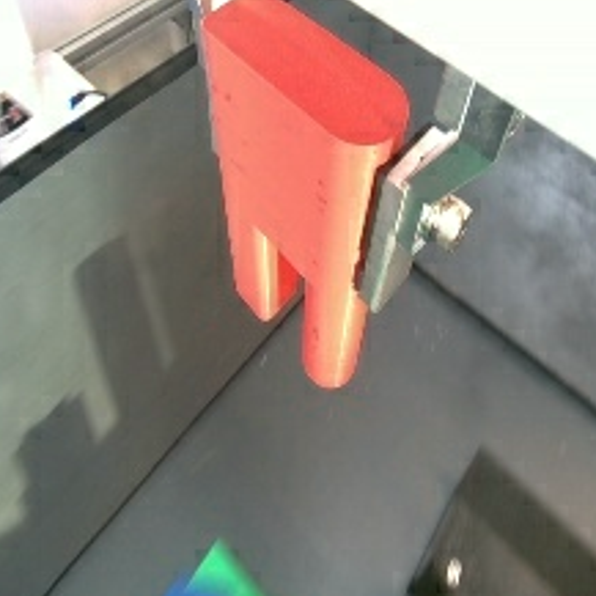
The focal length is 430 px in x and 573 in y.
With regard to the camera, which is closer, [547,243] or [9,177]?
[9,177]

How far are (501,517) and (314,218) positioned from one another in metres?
0.328

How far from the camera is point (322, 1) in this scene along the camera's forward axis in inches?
19.40

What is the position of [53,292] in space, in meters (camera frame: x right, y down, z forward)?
(-0.193, -0.003, 0.327)

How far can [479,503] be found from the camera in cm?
37.4

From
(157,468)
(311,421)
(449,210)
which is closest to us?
(449,210)

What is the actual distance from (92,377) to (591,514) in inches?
17.26

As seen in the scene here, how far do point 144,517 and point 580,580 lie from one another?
1.155 ft

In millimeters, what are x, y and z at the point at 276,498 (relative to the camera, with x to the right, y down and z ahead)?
(-20, 133, 381)

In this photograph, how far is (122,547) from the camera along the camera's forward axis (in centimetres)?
35.5

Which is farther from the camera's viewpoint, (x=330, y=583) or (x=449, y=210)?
(x=330, y=583)

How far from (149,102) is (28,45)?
188mm

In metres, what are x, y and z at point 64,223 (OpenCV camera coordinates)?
(-0.186, -0.044, 0.331)

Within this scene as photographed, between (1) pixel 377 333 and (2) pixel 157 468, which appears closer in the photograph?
(2) pixel 157 468

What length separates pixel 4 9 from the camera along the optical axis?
0.407 m

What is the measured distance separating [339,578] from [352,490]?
57 mm

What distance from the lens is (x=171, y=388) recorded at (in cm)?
38.8

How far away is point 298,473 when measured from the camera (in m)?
0.392

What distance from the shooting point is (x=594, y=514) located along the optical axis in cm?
38.9

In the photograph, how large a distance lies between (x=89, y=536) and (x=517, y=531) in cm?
35.3

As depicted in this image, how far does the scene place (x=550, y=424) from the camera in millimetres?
426

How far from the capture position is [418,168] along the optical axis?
104mm

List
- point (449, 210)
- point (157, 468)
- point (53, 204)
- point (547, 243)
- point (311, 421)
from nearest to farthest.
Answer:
point (449, 210) → point (53, 204) → point (157, 468) → point (311, 421) → point (547, 243)
